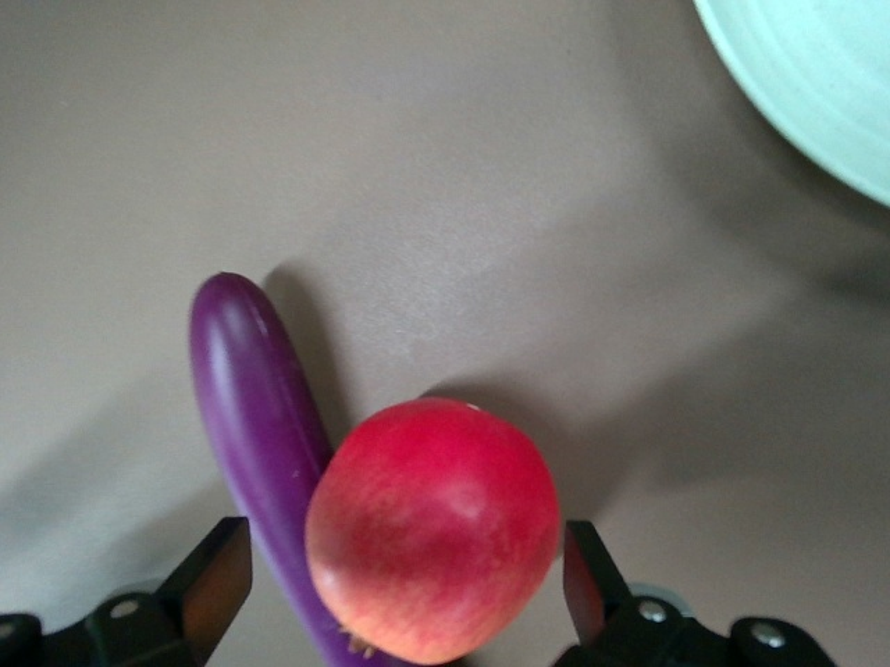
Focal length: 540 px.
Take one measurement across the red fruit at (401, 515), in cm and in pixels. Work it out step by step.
Actual size ≈ 7.1 cm
Opposite edges: (323, 476), (538, 583)
Size in the image = sqrt((538 - 323)^2 + (583 - 476)^2) = 240 px
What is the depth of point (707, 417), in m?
0.184
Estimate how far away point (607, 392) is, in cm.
19.2
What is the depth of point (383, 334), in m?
0.212
